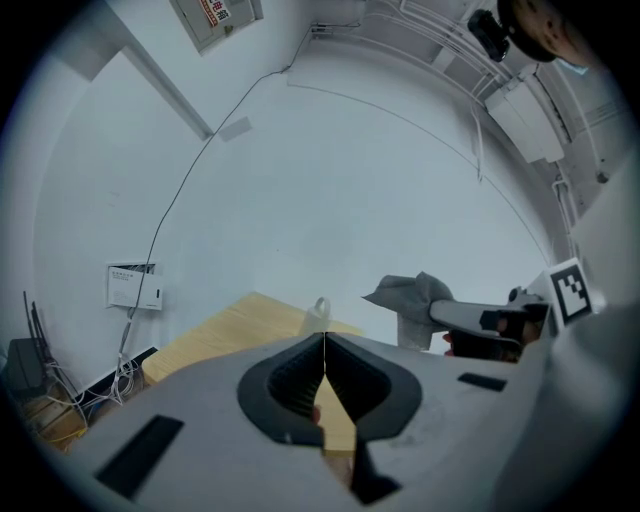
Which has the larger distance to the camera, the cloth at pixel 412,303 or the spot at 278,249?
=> the spot at 278,249
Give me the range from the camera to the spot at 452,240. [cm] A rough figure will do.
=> 77 cm
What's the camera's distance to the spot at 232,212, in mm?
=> 715 mm
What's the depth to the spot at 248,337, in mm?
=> 381 mm
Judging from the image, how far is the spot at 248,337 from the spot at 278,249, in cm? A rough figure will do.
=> 44 cm
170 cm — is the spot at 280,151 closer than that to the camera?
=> yes
